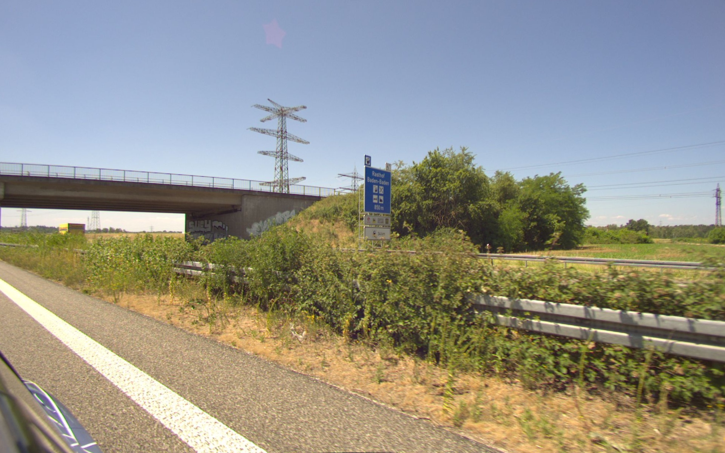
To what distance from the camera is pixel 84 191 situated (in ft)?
135

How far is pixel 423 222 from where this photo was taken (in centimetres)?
4635

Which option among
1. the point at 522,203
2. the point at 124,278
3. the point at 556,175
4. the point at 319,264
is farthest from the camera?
the point at 556,175

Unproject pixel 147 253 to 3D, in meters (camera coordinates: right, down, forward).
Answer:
(-5.44, 0.72, 9.79)

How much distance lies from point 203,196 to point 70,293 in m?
38.2

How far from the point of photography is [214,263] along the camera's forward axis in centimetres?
792

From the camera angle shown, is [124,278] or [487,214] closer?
[124,278]

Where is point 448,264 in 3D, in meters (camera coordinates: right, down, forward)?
(1.02, 0.43, 4.19)

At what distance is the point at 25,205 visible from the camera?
149ft

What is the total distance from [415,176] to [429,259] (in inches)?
1688

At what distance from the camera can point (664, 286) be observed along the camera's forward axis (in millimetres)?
3066

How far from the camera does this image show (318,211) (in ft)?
155

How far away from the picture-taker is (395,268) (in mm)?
4765

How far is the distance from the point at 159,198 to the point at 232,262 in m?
42.0

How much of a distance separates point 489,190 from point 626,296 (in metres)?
50.5

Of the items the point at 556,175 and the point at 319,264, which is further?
the point at 556,175

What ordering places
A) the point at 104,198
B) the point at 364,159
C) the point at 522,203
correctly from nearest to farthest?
the point at 364,159 < the point at 104,198 < the point at 522,203

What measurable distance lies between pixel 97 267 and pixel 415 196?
35413 millimetres

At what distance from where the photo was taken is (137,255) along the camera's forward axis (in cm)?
1018

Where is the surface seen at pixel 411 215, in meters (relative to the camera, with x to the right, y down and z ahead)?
(6.14, -1.09, 42.63)

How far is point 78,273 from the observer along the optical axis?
10916 mm

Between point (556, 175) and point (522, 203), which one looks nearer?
point (522, 203)

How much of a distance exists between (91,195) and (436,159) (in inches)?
1547
